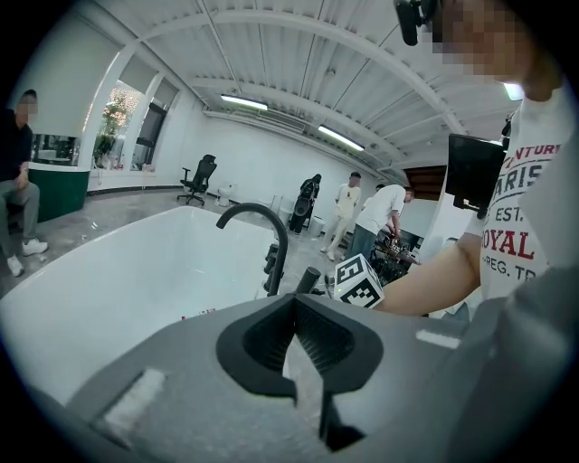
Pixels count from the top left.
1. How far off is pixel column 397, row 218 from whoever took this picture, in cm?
139.1cm.
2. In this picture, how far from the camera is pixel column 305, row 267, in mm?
1960mm.
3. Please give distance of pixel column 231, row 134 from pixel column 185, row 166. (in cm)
170.5cm.
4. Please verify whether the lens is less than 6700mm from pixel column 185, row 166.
Yes.
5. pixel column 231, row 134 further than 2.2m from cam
Yes.
